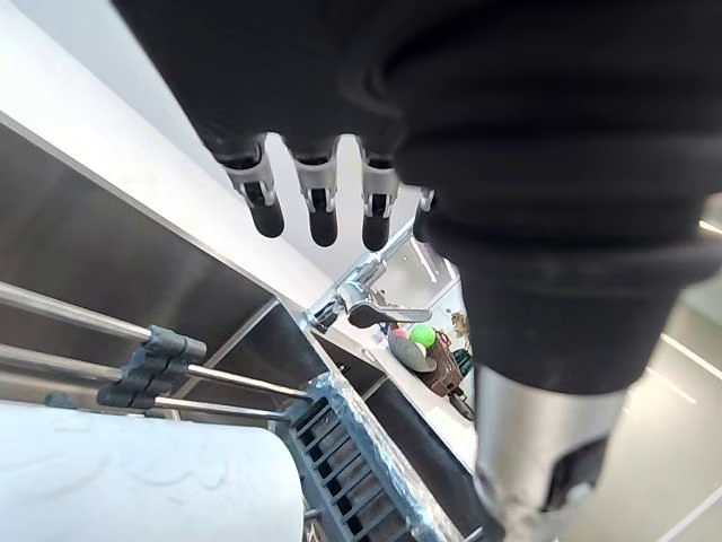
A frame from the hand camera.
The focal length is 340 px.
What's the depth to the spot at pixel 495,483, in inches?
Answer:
3.1 in.
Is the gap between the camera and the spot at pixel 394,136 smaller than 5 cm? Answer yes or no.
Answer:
No.
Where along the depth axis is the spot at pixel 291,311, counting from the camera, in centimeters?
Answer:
44.2 cm.
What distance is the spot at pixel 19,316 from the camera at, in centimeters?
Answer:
24.6 cm.
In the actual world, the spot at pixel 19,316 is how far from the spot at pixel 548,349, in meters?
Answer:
0.343 m.
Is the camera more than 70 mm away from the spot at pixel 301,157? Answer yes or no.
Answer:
Yes.
